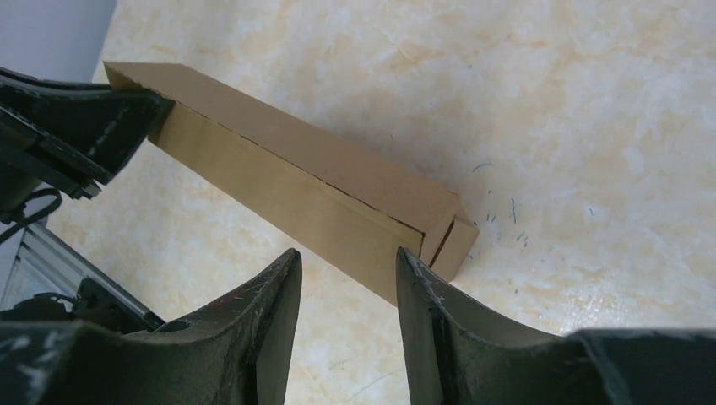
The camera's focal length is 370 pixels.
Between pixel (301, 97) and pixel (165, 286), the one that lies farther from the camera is pixel (165, 286).
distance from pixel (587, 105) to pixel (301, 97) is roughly 0.32 m
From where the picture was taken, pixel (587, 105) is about 0.34 m away.
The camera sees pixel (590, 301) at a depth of 0.33 m.
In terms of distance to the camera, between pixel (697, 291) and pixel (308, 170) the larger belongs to pixel (697, 291).
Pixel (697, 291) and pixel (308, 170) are 0.34 m apart.
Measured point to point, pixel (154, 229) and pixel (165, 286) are 0.09 m apart.
